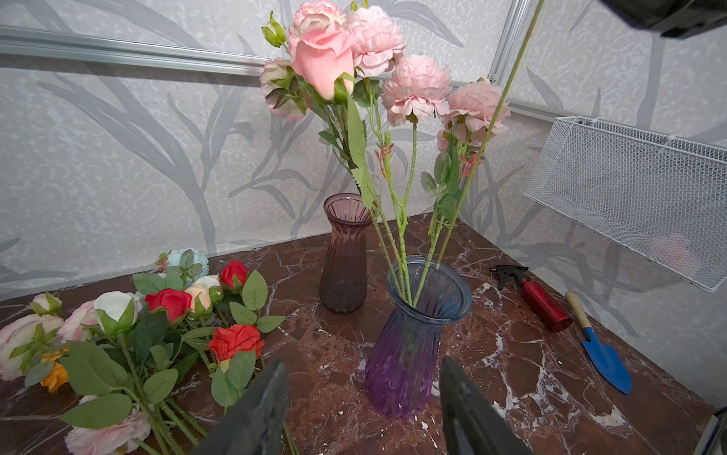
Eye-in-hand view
[request] Taking x to grow rightward, would the offset dx = x_object - x_centre for the broad serrated leaf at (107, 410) be positive or negative?
[reply] negative
[request] Which way must the camera pan, right or left, for the broad serrated leaf to arrive at the middle of the frame?
[reply] left
[request] Which of the broad serrated leaf or the dark vase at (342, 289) could a straight wire from the camera reach only using the longer length?
[reply] the dark vase
[request] Using the usual image convention with the origin at the top-left corner, which has a smaller row index: the dark vase or the broad serrated leaf?
[reply] the dark vase
[request] If you pan a magnifier downward starting at the photo's top edge, which of the broad serrated leaf or the dark vase does it pass over first?
[reply] the dark vase
